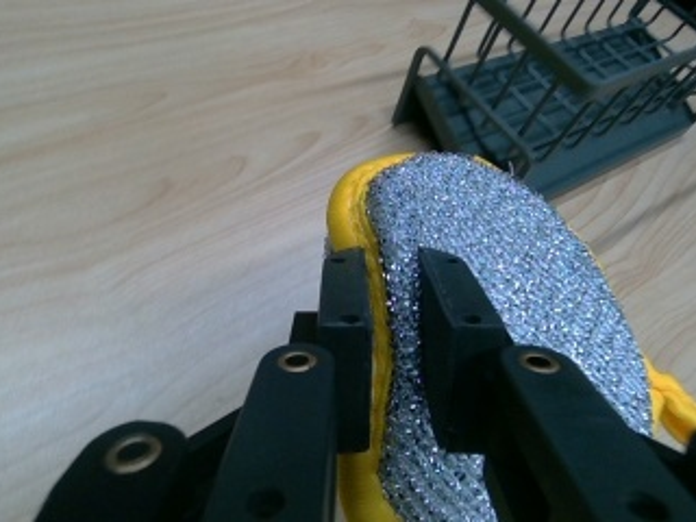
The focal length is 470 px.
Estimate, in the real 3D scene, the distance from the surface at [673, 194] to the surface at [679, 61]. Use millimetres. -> 135 mm
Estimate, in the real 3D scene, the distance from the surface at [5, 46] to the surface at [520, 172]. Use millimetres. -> 298 mm
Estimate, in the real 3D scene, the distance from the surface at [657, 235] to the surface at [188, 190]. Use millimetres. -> 292 mm
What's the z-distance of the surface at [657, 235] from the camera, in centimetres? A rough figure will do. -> 31 cm
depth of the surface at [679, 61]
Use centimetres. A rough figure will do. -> 23 cm
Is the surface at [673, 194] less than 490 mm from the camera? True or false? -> true
